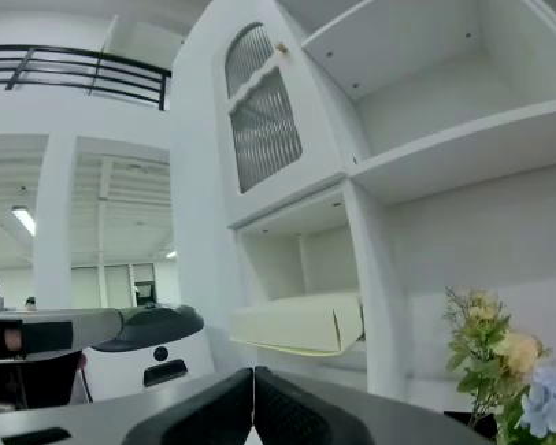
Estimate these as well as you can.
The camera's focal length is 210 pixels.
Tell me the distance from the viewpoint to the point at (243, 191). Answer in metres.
I'd say 0.458 meters.

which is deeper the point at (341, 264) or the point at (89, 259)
The point at (89, 259) sits farther back.

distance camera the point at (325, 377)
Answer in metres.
About 0.506 meters.

